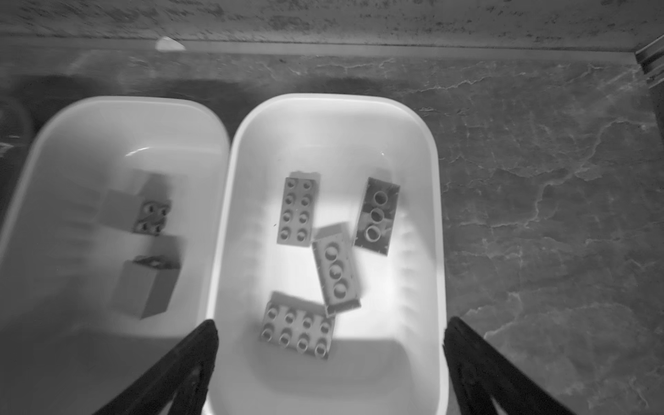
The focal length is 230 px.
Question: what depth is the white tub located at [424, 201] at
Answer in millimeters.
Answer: Around 189 millimeters.

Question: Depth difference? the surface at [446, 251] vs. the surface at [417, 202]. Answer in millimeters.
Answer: Around 31 millimeters.

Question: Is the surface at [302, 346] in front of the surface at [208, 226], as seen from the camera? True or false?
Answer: True.

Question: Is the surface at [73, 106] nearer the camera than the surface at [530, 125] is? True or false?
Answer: True.

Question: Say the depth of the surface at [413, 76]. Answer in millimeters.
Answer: Around 275 millimeters.

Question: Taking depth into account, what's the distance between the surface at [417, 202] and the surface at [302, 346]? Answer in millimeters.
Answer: Around 153 millimeters.

